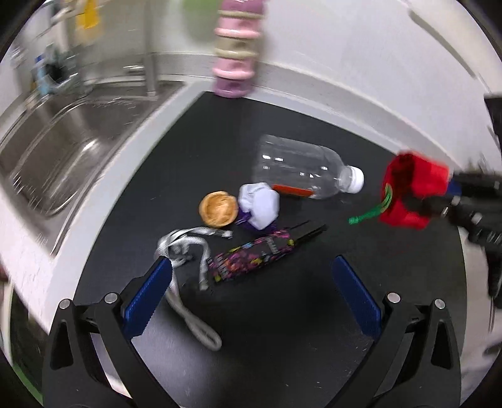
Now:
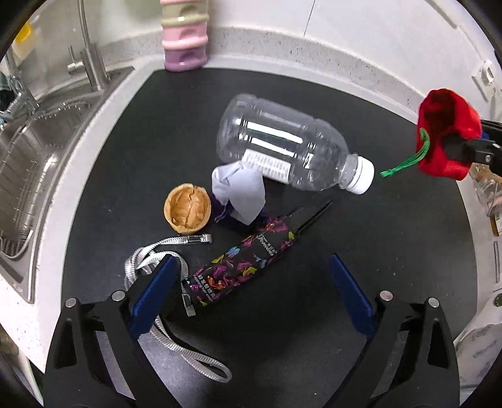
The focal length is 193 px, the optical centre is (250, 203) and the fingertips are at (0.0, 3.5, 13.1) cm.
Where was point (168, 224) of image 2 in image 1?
[201, 218]
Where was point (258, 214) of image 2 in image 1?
[269, 223]
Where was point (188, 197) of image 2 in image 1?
[220, 202]
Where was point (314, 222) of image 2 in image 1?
[312, 237]
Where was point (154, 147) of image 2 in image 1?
[198, 158]
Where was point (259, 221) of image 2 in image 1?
[268, 228]
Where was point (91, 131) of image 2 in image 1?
[142, 132]
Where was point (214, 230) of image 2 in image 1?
[235, 229]
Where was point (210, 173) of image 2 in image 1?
[239, 187]
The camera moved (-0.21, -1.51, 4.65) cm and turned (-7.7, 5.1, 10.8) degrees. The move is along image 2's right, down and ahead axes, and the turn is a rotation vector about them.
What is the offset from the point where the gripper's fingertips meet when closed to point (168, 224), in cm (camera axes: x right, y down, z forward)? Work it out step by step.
Same point in image 1: (201, 218)
Lens distortion: small
With the camera's turn undone = (201, 218) rotated by (7.7, -5.1, -10.8) degrees = (184, 203)
Shift in y = 203 - 224 = -21 px
Pixels from centre = 203 - 203 = 0 px
Depth = (focal length * move down - pixels from centre * move ahead) / shift = (193 * (-1.51) - 0 * 4.65) / (-21) = (-291.43 - 0) / (-21) = -291.43 / (-21) = 13.9 cm
Right of the camera ~ -6.4 cm
Down from the camera ~ 1.7 cm
Offset = (right, down, depth) - fingertips = (-6.4, 1.7, 13.9) - (0.0, 3.5, 13.1) = (-6.4, -1.8, 0.8) cm
Between the fingers? no
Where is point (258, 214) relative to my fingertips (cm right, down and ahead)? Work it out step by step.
Same point in image 1: (269, 223)
Lens distortion: small
With the camera's turn undone = (269, 223) rotated by (7.7, -5.1, -10.8) degrees = (253, 195)
Shift in y = 195 - 214 = -19 px
Pixels from centre = 195 - 203 = -8 px
Depth = (focal length * move down - pixels from centre * move ahead) / shift = (193 * (-1.51) - (-8) * 4.65) / (-19) = (-291.43 - (-37.2)) / (-19) = -254.23 / (-19) = 13.4 cm
Right of the camera = (x - centre x) * depth / focal length = (258 - 250) * 13.4 / 193 = 0.6 cm
Down from the camera = (y - centre y) * depth / focal length = (214 - 203) * 13.4 / 193 = 0.8 cm
Offset = (right, down, depth) - fingertips = (0.6, 0.8, 13.4) - (0.0, 3.5, 13.1) = (0.6, -2.7, 0.3) cm
Between the fingers? no
